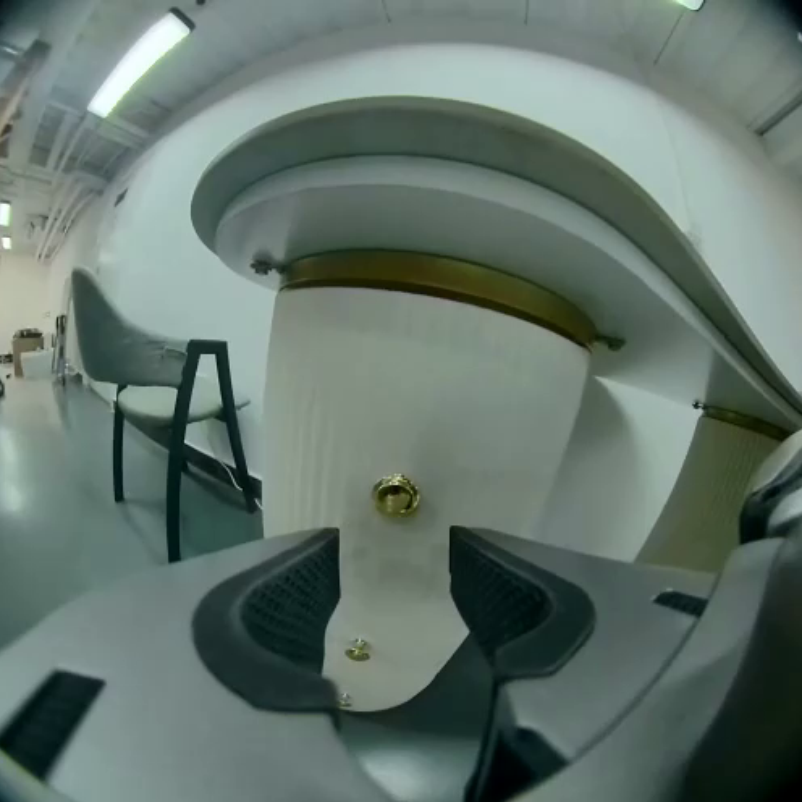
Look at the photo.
Query: How wide does the small brass knob near column 395, row 495 measure (centimeters)? Return JSON.
Result: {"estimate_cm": 2.8}
Query: distance from camera to the small brass knob near column 395, row 495 (centimeters)? Return JSON.
Result: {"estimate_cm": 14.7}
